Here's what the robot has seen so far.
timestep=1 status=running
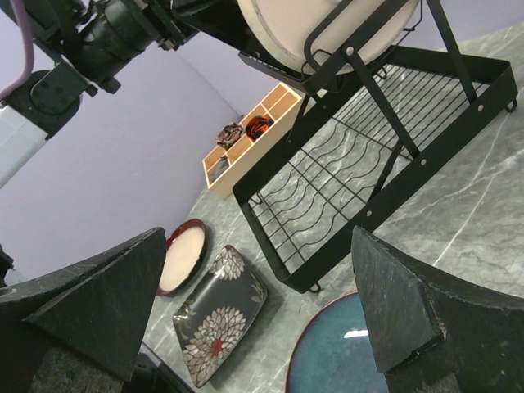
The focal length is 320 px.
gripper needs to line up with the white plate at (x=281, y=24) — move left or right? Right
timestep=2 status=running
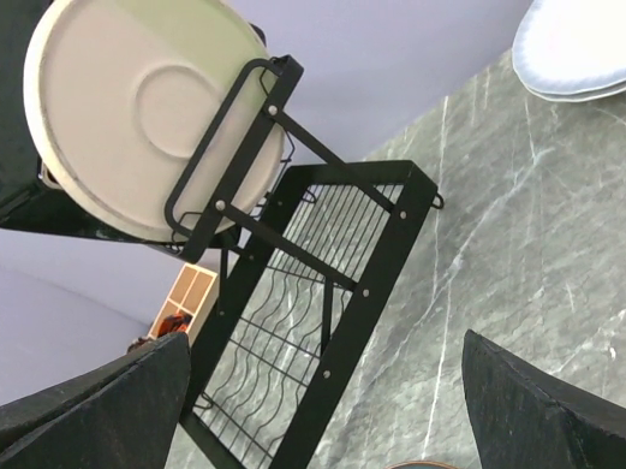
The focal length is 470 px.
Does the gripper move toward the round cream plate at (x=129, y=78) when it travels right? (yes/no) No
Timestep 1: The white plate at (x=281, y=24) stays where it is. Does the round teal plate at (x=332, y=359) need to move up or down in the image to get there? Up
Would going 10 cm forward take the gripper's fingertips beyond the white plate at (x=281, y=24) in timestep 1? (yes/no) No
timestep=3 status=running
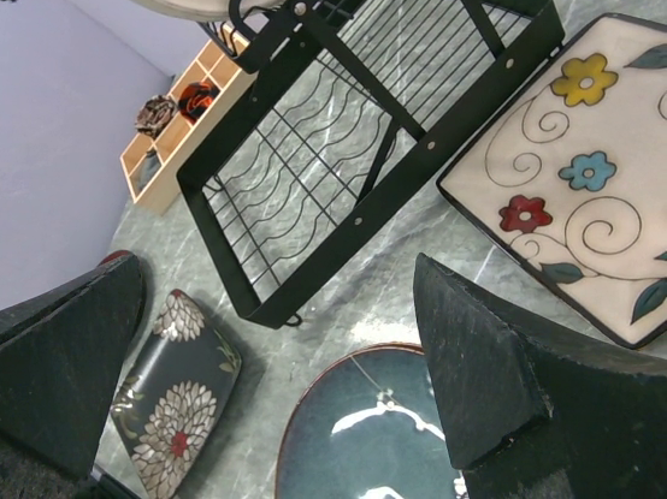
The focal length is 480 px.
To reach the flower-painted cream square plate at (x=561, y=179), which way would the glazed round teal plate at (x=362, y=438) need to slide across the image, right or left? Right
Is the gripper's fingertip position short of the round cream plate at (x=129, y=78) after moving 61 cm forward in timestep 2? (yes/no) No
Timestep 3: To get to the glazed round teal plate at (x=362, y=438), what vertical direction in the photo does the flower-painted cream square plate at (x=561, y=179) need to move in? Down
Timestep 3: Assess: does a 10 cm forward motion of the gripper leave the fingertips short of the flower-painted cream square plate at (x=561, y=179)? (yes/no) Yes
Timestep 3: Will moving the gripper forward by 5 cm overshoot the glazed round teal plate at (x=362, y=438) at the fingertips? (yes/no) Yes
